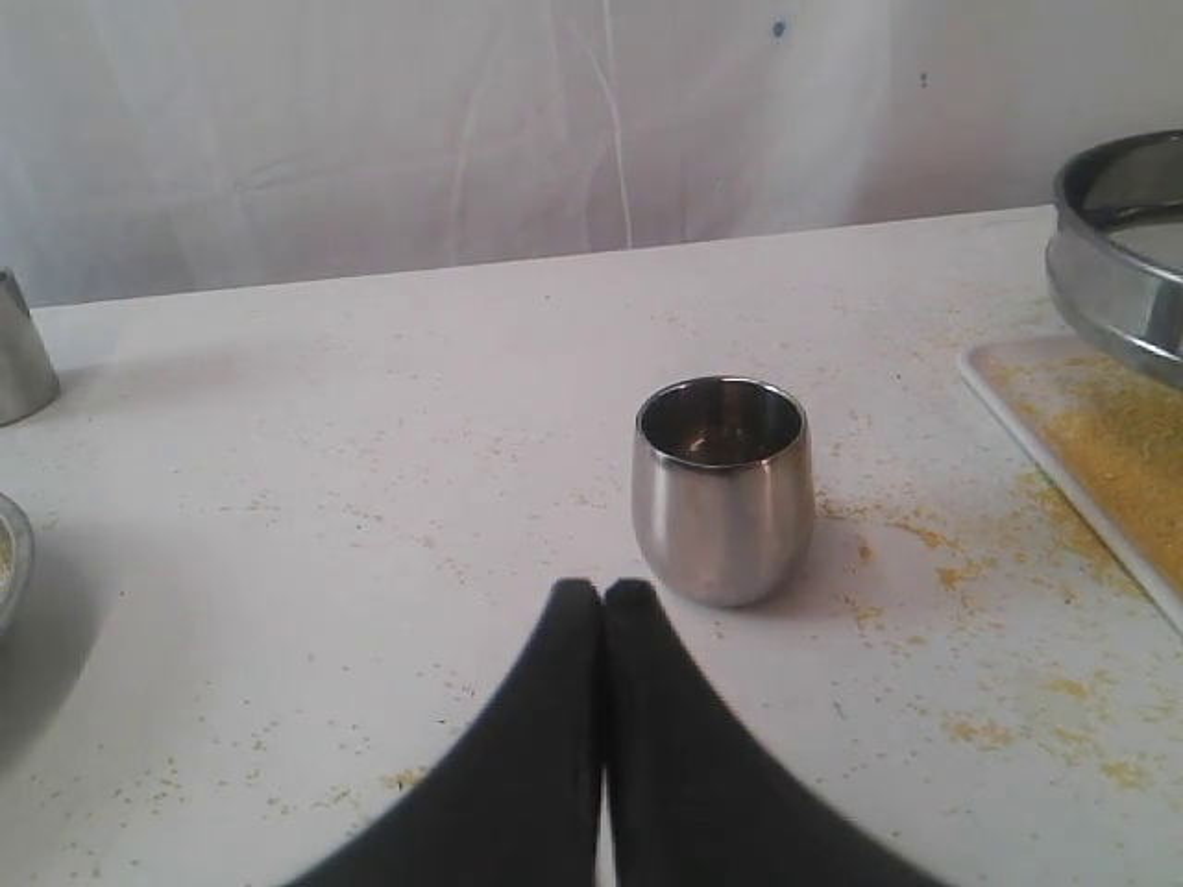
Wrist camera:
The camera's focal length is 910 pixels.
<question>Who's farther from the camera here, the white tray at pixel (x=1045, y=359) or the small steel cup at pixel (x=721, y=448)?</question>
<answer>the white tray</answer>
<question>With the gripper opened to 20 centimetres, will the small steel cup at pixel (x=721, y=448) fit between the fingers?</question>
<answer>yes</answer>
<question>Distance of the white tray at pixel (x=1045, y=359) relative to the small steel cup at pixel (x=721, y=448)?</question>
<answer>25.0 centimetres</answer>
